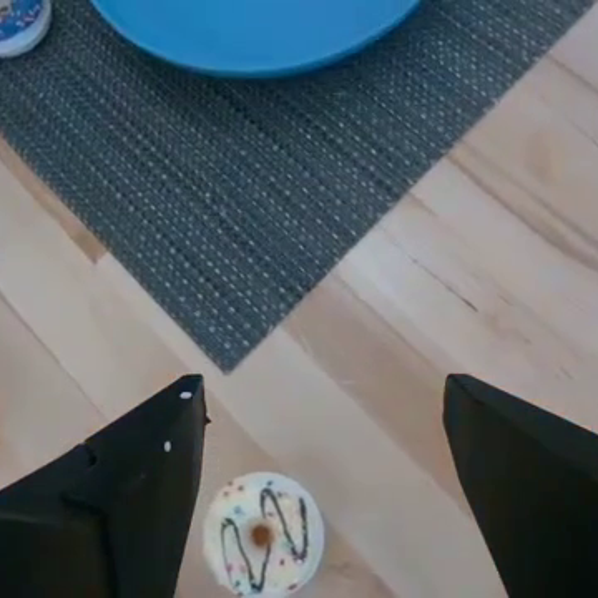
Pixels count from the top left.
Tell me if the gripper is on the right or left side of the cream donut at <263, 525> as shown in the photo. Return JSON.

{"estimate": "right"}

Should the gripper translate right or left in the image frame to increase separation from the blue plate at <233, 39>? Return JSON.

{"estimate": "right"}

Does a 6 inches forward stroke of the gripper carry the fingertips past the cream donut? Return JSON.

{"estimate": true}

